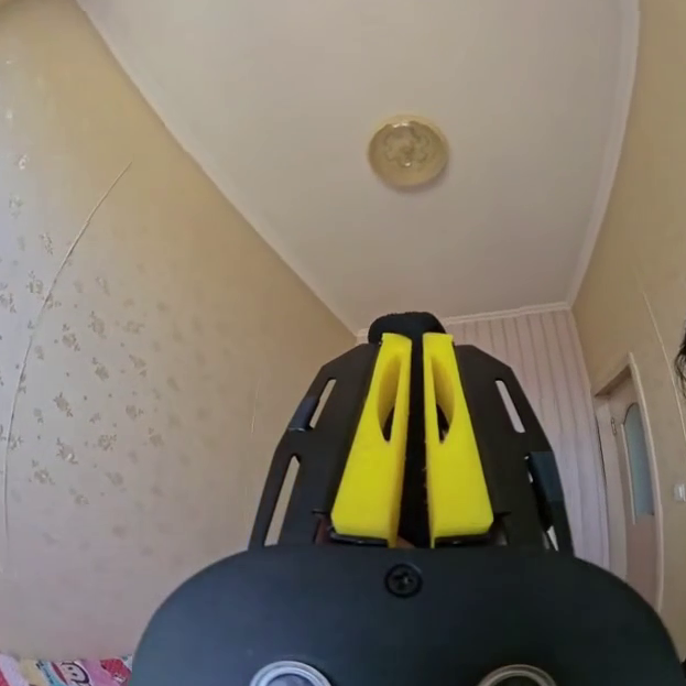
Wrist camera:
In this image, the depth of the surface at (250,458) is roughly 6 ft.
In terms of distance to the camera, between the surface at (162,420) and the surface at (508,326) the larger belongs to the surface at (508,326).
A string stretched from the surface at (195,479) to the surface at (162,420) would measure 1 ft.
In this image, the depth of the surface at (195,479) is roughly 5 ft.
